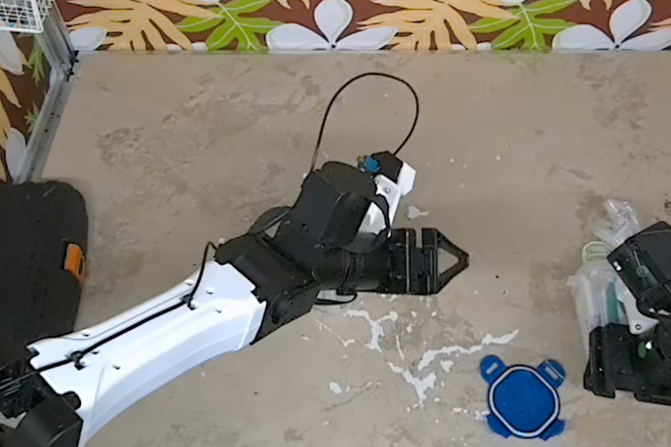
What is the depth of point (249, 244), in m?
0.629
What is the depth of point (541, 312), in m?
0.943
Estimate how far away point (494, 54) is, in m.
1.256
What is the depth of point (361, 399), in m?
0.872
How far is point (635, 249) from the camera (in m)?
0.644
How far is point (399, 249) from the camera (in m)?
0.719
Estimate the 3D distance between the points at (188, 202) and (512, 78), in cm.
57.1
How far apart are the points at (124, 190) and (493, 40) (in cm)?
66.5
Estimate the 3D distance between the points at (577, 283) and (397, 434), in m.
0.279
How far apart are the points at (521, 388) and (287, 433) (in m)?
0.288
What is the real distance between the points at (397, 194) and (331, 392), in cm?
29.0
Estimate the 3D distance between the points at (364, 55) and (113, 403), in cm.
84.0
